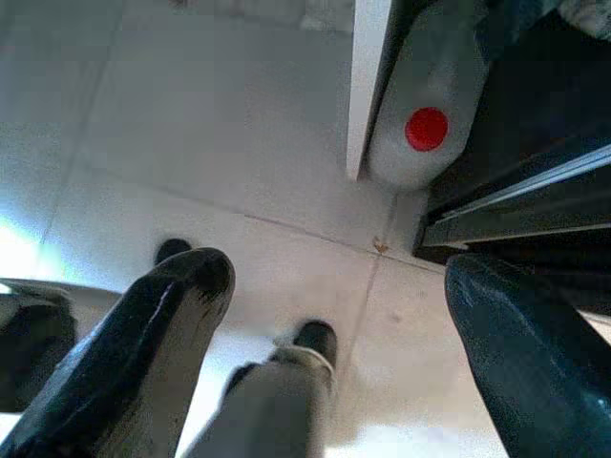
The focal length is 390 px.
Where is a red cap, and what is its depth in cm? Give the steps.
Pixel: (426, 128)
Endpoints: (416, 150), (437, 108)
Size in the image = sqrt((437 - 416)^2 + (150 - 108)^2) = 47 px
Actual size: about 5.5 cm
Depth = focal length * actual size / size in the image = 390 * 5.5 / 47 = 45.6 cm
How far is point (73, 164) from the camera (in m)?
0.70
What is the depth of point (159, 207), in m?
0.68
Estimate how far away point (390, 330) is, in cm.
62.2
